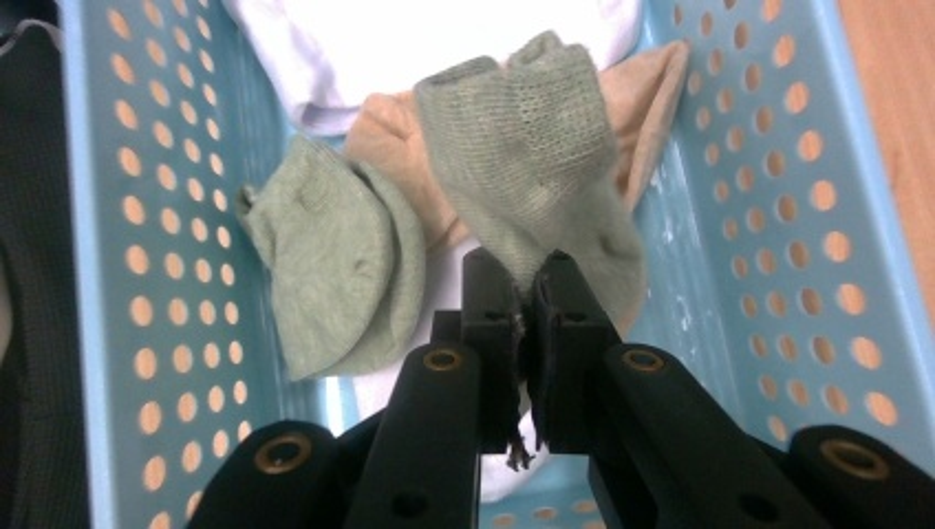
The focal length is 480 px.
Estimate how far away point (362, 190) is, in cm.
15.3
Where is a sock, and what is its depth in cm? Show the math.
Pixel: (316, 223)
Edges: (291, 144), (355, 343)
Size in pixels = sqrt((355 - 291)^2 + (343 - 144)^2) = 209 px
Physical size: about 7.5 cm
Depth = focal length * physical size / size in pixels = 480 * 7.5 / 209 = 17.2 cm
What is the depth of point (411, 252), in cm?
15.4
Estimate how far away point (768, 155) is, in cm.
15.6
